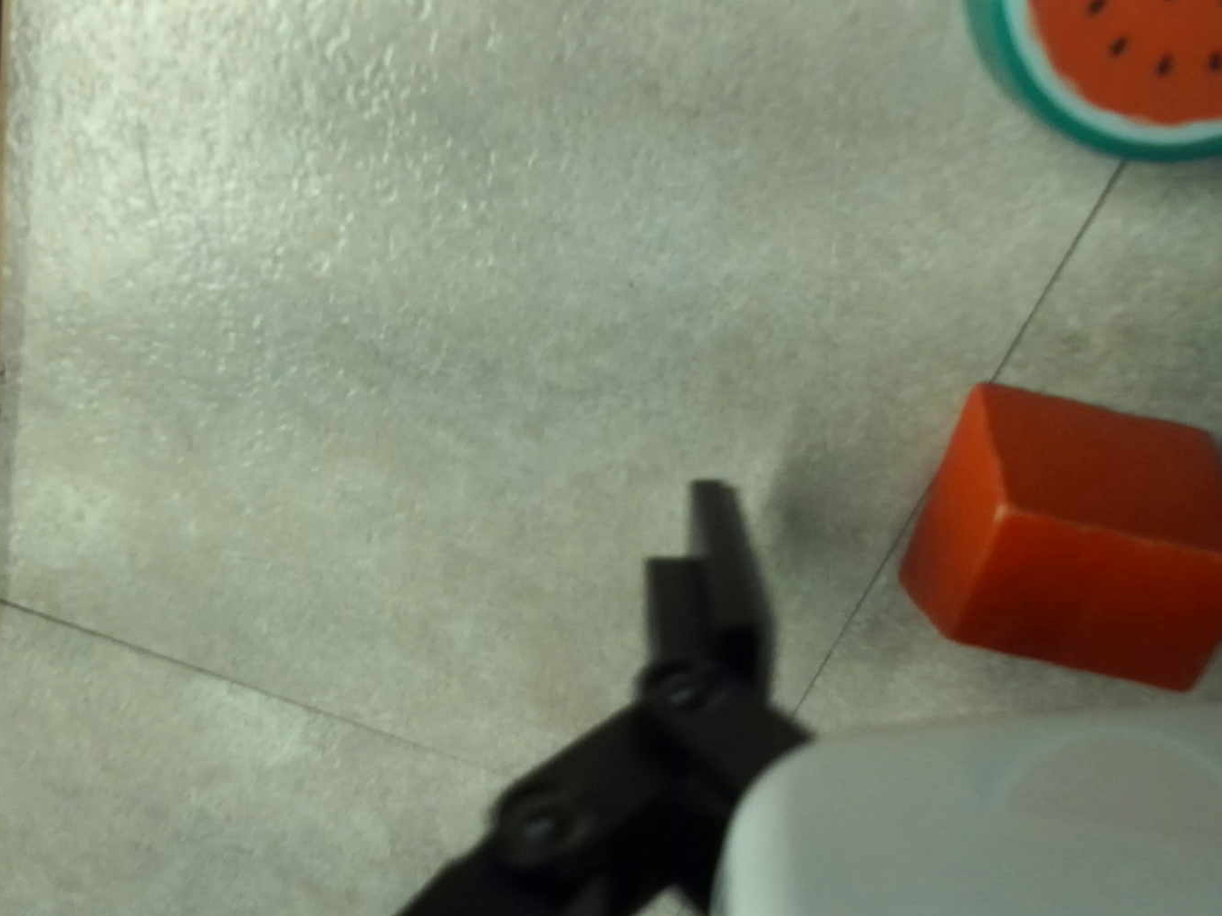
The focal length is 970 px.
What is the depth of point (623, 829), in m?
0.098
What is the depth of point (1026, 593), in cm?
14.4
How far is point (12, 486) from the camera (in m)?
0.194
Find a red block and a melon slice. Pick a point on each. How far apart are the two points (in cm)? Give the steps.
Red block: pixel (1091, 540), depth: about 13.9 cm
Melon slice: pixel (1202, 46), depth: about 11.9 cm
Difference in the image plane: about 6.2 cm
Depth difference = 13.9 - 11.9 = 2.0 cm
Distance = sqrt(difference in the image plane^2 + depth difference^2) = sqrt(6.2^2 + 2.0^2) = 6.5 cm
